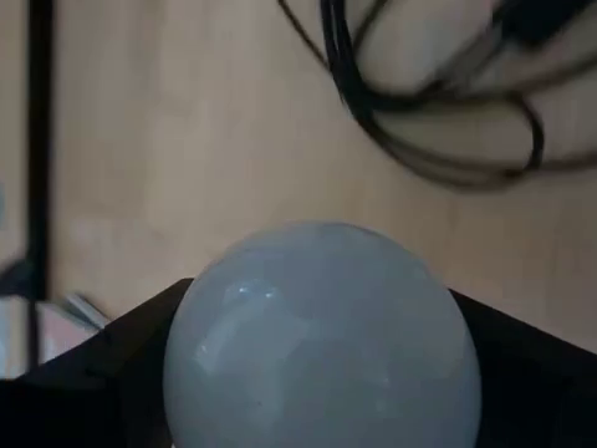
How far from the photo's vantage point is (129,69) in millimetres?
298

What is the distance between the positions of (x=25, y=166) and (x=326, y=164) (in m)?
0.378

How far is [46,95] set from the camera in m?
0.378

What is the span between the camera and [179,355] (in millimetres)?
72

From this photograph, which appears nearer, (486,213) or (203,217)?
(486,213)

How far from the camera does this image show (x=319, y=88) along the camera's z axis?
8.12 inches

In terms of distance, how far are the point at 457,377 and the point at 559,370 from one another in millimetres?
15

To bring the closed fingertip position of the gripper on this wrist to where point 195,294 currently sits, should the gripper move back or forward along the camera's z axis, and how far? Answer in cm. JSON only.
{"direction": "back", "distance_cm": 3.2}

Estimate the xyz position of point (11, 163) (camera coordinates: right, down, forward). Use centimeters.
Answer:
(-33.1, -7.0, 43.8)

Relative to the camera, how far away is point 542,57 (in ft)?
0.503

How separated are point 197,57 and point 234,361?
0.233 m

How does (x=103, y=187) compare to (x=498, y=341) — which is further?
(x=103, y=187)

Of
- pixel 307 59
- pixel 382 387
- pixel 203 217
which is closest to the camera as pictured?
pixel 382 387

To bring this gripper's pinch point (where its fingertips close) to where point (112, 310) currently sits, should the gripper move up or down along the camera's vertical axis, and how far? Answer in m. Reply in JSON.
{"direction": "down", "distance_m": 0.053}

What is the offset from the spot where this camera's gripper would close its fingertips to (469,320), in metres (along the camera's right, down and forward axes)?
(0.032, -0.001, -0.027)

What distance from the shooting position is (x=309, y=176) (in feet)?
0.694

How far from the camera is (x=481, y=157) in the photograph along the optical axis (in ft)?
0.547

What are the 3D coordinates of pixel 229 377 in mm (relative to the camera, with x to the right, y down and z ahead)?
(-12, 26, 67)

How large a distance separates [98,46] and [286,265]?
338 millimetres

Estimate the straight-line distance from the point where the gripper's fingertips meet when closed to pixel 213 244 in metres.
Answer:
0.151

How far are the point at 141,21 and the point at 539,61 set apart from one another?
10.27 inches

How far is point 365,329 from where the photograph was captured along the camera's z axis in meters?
0.068

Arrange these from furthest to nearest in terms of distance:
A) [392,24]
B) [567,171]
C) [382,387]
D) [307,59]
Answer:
1. [307,59]
2. [392,24]
3. [567,171]
4. [382,387]

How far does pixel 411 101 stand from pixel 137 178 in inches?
8.07

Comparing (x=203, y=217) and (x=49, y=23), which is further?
(x=49, y=23)

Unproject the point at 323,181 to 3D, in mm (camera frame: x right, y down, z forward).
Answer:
(12, -22, 207)

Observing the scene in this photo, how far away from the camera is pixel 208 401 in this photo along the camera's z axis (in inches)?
2.66
